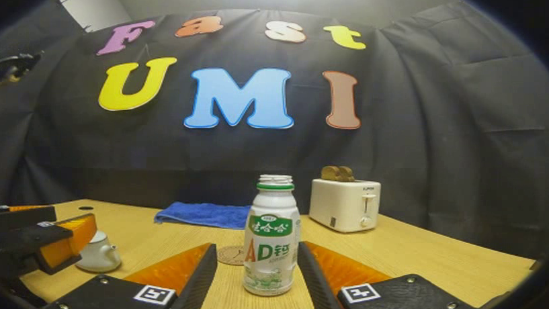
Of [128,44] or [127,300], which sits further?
[128,44]

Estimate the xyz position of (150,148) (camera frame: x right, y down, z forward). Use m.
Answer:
(-0.421, -0.038, 0.675)

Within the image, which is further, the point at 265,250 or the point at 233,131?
the point at 233,131

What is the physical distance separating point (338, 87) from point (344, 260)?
75.6cm

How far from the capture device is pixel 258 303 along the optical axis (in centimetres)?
18.2

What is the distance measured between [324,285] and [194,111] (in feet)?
2.351

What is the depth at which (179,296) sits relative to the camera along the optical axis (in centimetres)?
6.8

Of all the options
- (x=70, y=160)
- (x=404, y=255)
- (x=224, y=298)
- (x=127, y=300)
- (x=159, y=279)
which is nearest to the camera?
(x=127, y=300)

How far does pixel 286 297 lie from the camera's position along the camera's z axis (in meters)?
0.198

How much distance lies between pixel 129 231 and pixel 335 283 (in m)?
0.471

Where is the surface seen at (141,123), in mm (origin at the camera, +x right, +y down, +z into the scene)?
(-469, -142, 688)

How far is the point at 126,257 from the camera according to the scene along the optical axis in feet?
0.823

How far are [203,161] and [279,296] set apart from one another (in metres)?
0.551

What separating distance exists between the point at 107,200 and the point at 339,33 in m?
1.218

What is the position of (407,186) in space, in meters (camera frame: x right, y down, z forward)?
(0.499, 0.113, 0.711)

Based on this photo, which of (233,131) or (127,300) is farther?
(233,131)

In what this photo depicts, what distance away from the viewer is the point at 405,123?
75.0 cm

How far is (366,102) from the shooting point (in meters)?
0.754

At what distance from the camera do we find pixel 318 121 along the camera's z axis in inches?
28.53

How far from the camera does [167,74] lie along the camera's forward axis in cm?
72.2

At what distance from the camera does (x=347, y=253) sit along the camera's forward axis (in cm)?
33.3

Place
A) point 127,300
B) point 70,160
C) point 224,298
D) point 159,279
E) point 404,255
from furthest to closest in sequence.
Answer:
1. point 70,160
2. point 404,255
3. point 224,298
4. point 159,279
5. point 127,300

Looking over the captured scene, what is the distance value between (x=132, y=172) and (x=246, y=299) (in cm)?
68.2
